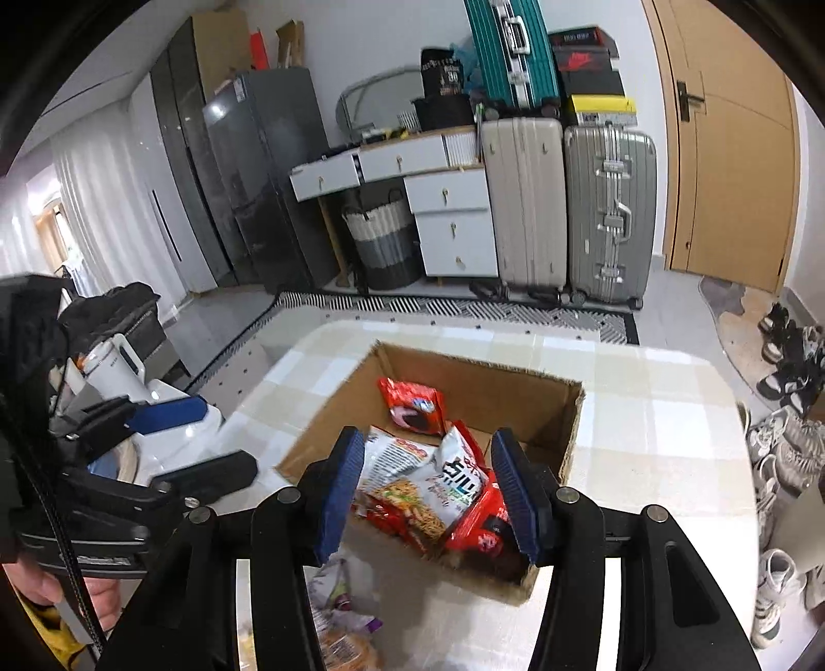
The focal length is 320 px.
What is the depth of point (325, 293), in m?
2.07
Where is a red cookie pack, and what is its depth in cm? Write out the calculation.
Pixel: (413, 405)
Edges: (384, 402), (444, 413)
Span in the image = √((444 - 384)² + (413 - 402)²) = 61 px
Actual span ≈ 6.4 cm
Distance = focal length × actual span / span in the image = 320 × 6.4 / 61 = 33.6 cm
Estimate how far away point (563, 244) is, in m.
1.27
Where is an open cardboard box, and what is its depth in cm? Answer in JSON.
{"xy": [575, 413], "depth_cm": 23.1}
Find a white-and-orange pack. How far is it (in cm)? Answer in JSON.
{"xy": [439, 485], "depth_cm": 24.0}
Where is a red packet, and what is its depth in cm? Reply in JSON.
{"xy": [480, 527], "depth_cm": 19.0}
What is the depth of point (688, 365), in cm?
35.5
